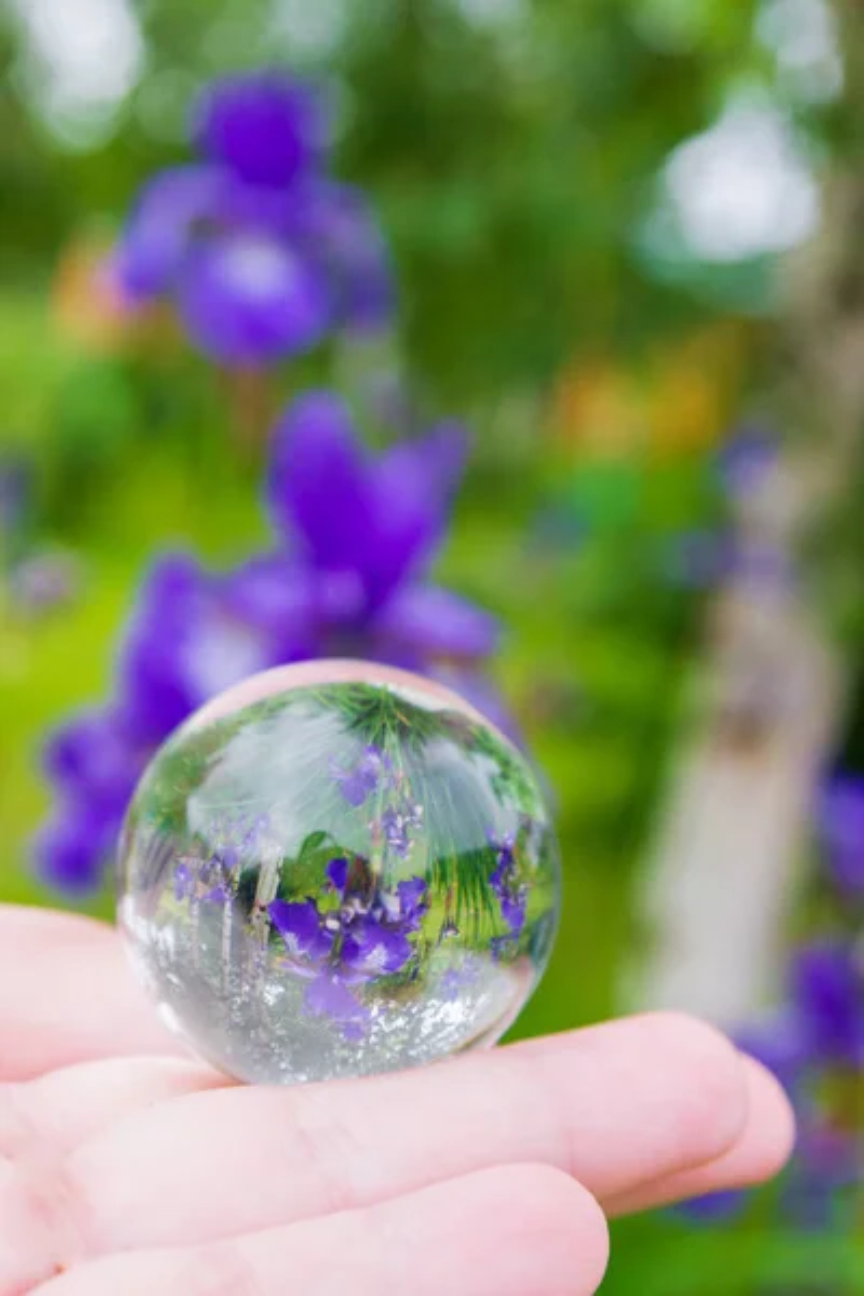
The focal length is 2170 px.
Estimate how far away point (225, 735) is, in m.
0.25
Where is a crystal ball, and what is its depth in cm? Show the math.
Location: (335, 875)
Endpoints: (119, 901), (556, 849)
Size in the image = sqrt((556 - 119)^2 + (901 - 849)^2) = 440 px
Physical size: about 5.0 cm
Depth = focal length * physical size / size in the image = 2170 * 5.0 / 440 = 24.7 cm
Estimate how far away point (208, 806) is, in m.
0.25
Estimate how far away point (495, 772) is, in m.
0.26
